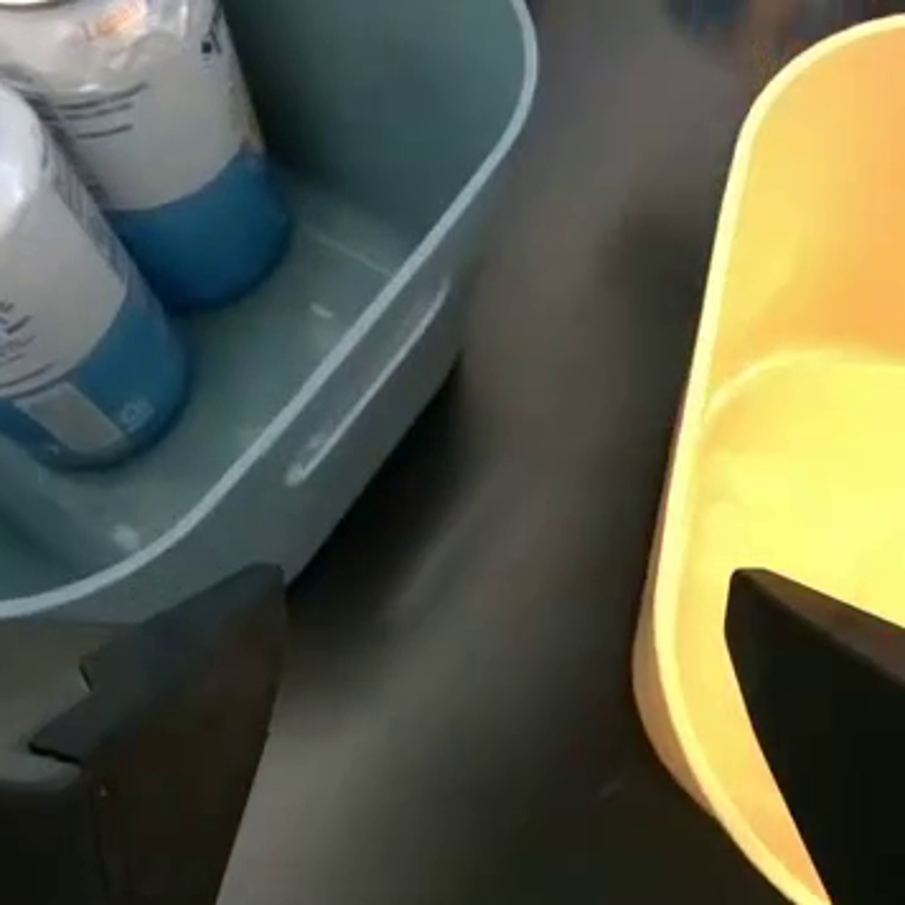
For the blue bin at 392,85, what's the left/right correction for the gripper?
22 millimeters to the left
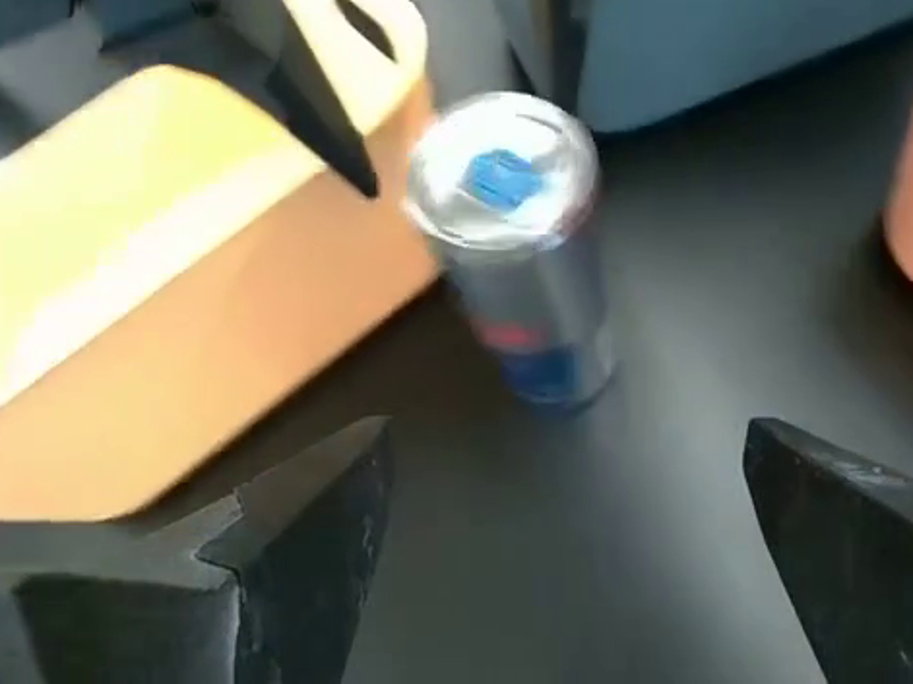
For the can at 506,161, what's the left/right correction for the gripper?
12 millimeters to the left
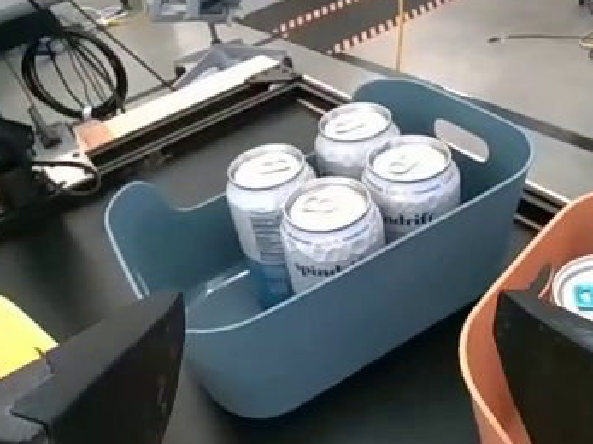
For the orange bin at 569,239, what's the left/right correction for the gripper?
147 millimeters to the right
